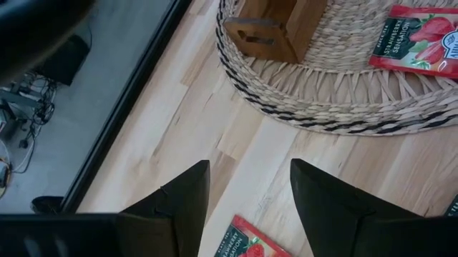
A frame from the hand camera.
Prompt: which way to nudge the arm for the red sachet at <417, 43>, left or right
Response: Right

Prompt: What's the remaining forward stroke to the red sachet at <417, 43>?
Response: 126 mm

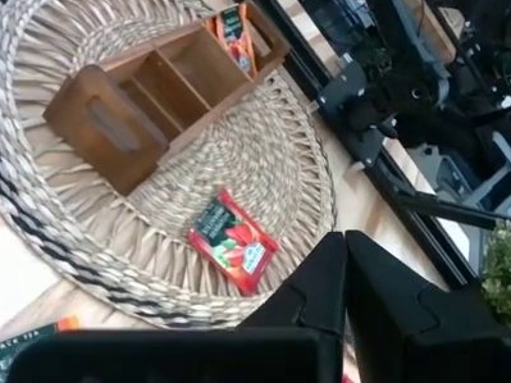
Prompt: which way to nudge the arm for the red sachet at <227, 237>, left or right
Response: Left

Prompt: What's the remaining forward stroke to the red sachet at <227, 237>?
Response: 217 mm

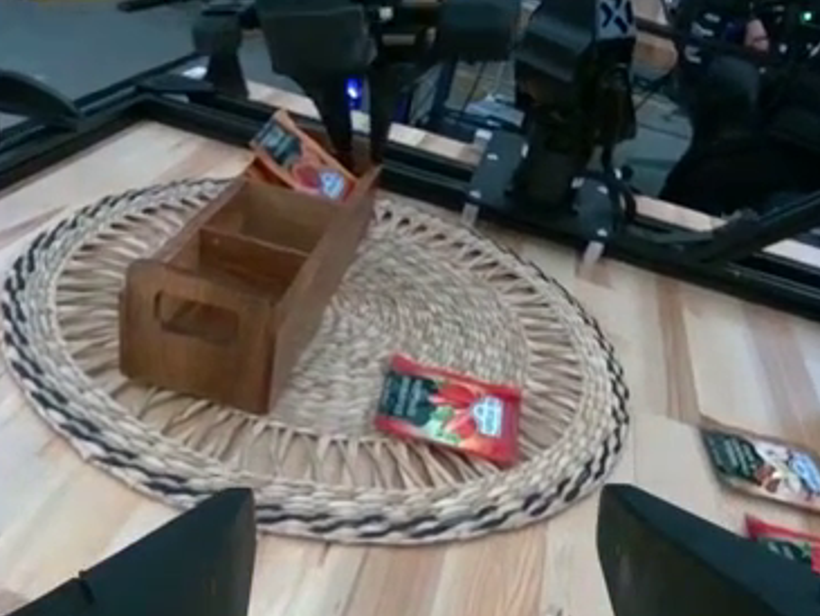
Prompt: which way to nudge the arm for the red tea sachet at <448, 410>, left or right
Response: Right

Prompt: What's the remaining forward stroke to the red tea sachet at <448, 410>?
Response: 269 mm

